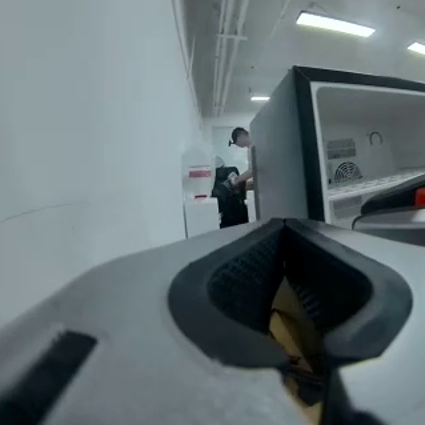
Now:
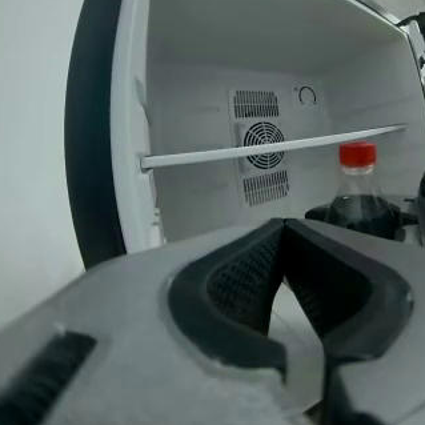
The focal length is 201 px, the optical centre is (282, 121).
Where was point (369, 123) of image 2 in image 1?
[423, 162]
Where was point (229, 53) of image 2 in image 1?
[327, 119]
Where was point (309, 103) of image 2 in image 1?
[377, 144]
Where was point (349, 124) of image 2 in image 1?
[407, 161]
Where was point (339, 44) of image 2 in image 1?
[400, 109]
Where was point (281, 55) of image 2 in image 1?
[360, 117]
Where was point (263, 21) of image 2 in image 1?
[354, 107]
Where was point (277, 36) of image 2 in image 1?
[360, 111]
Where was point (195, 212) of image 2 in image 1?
hidden
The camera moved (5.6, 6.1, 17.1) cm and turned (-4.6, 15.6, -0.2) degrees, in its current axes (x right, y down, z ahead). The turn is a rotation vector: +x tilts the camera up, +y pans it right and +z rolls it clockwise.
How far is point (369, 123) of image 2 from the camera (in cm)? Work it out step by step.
In image 1: (423, 162)
Lens distortion: too large to triangulate
Estimated depth ≈ 36.3 cm
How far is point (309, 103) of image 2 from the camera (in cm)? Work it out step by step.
In image 1: (377, 144)
Lens distortion: too large to triangulate
Estimated depth ≈ 42.7 cm
